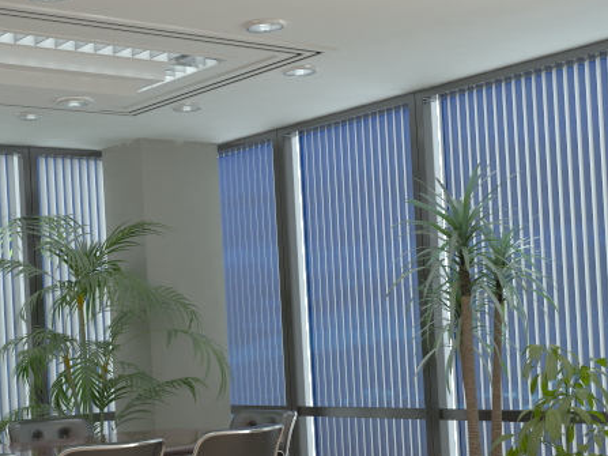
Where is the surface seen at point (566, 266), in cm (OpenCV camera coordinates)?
(167, 25, 785)

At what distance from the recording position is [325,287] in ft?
31.6

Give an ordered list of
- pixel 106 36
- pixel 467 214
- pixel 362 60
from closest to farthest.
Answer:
pixel 106 36 → pixel 467 214 → pixel 362 60

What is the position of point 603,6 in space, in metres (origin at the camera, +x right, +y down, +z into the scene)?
(1.61, -1.19, 6.80)

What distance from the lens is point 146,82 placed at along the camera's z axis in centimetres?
738

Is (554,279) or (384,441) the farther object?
(384,441)

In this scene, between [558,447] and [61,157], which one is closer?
[558,447]

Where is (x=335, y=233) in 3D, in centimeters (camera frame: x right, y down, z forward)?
(24, 5, 957)

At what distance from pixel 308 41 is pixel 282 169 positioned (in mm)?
2812

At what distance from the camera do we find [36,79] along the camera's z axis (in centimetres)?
691

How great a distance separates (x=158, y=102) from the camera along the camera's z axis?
27.8 ft

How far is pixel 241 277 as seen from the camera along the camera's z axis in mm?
10446

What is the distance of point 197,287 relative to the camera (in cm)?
1010

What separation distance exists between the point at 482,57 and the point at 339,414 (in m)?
3.02

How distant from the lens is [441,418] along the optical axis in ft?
28.0

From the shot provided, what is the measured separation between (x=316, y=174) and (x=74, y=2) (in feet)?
13.3

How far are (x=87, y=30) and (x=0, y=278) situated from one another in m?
3.84

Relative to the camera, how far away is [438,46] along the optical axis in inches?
294

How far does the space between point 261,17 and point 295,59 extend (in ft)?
3.21

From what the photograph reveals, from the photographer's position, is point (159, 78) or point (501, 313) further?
point (159, 78)

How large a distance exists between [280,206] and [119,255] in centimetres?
145

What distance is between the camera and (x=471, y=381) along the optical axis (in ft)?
23.9

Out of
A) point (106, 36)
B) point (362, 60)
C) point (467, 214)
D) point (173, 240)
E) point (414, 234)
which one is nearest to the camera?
point (106, 36)
